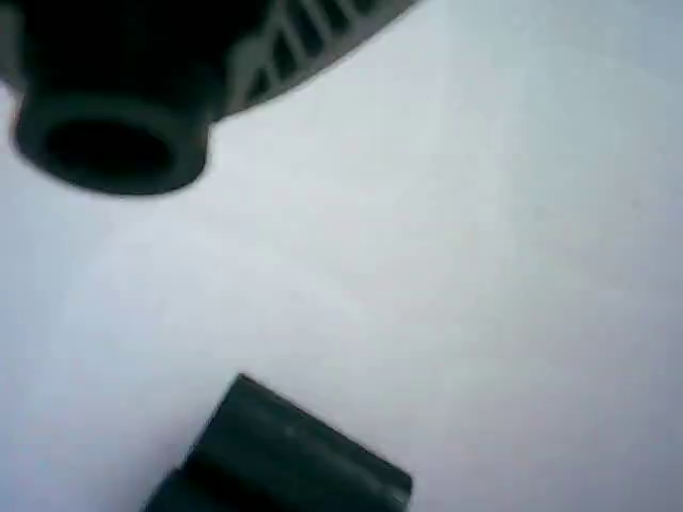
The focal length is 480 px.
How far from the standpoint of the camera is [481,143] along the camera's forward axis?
0.201m

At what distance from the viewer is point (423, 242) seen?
0.690ft

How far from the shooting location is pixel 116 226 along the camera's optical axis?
0.209 metres

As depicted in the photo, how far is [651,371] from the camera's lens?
0.741ft

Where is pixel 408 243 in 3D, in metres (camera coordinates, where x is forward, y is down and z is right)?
(0.210, -0.006, 0.024)

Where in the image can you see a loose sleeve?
(283, 460)

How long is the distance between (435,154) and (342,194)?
43 mm

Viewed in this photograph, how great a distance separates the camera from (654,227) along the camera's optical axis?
210mm

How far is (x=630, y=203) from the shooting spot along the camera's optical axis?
207 millimetres

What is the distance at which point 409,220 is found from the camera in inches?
8.18

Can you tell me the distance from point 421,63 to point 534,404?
16.3 centimetres

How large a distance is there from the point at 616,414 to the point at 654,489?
0.166 ft

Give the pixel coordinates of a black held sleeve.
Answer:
[108,144]

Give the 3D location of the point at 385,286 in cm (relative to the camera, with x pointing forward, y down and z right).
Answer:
(21.5, 1.3, 1.5)

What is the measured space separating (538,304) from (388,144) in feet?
0.323

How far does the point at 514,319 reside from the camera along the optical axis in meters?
0.219
